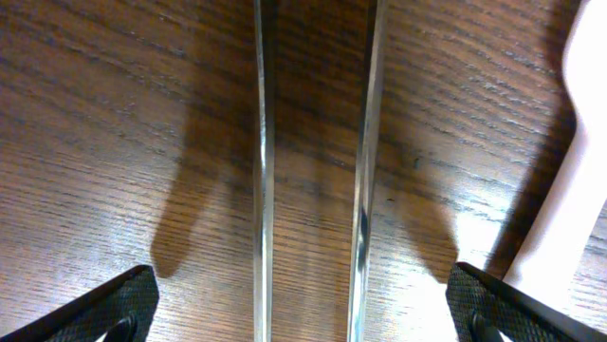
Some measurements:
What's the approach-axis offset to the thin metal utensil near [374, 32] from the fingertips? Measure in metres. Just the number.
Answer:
0.006
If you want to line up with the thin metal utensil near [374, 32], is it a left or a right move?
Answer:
right
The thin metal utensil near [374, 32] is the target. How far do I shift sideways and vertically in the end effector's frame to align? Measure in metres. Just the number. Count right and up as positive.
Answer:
[0.017, 0.070]
